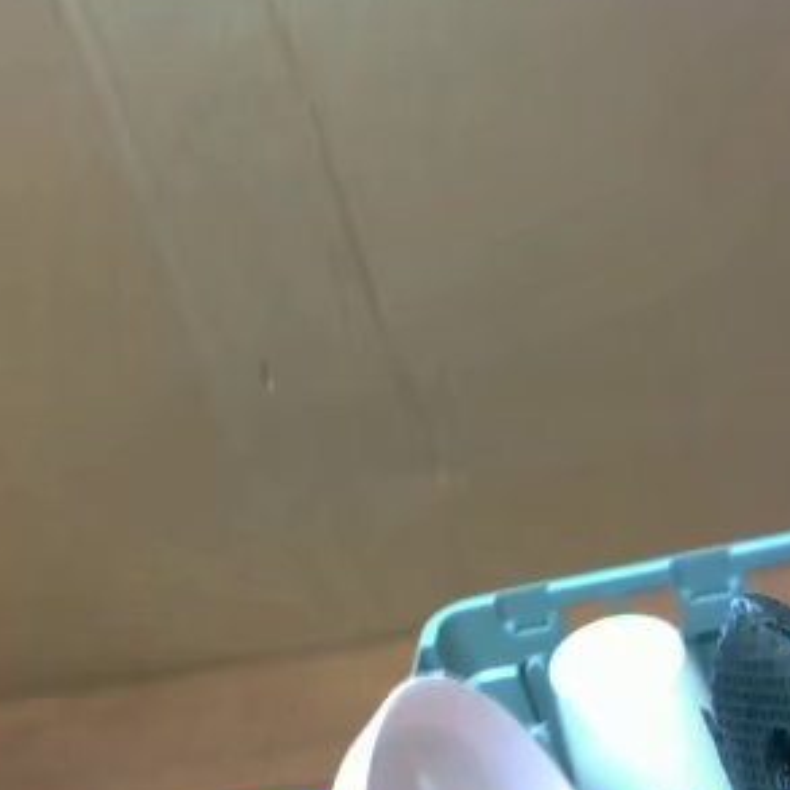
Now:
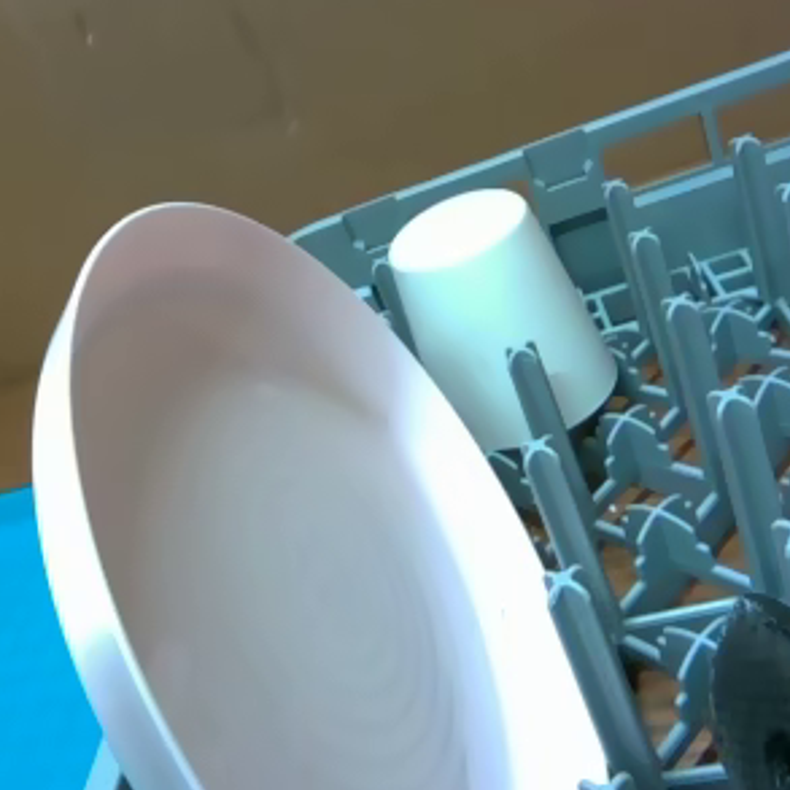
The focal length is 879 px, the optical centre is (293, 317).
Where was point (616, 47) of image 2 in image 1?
[753, 444]
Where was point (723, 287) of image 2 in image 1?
out of view
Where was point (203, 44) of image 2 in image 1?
[369, 400]
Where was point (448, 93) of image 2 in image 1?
[591, 467]
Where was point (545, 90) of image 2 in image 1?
[685, 475]
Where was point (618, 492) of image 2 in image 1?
out of view
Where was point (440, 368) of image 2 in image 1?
out of view
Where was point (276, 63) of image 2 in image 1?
[433, 423]
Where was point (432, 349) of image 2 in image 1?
[590, 774]
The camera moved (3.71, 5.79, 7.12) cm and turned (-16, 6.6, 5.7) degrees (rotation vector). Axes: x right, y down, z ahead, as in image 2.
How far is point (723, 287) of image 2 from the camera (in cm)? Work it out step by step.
Match in image 1: out of view, so can't triangulate
Estimated depth ≈ 40.8 cm
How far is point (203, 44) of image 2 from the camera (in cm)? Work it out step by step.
Match in image 1: (369, 400)
Lens distortion: small
Corrected for the turn = (369, 400) rotated by (16, -6.6, -5.7) degrees = (263, 150)
Parallax in y = 150 - 44 = 106 px
Pixels from centre = 150 - 317 = -167 px
Depth = (focal length × move down - pixels from centre × move ahead) / parallax = (879 × 5.79 - (-167) × 7.12) / 106 = (5089.41 - (-1189.04)) / 106 = 6278.45 / 106 = 59.2 cm
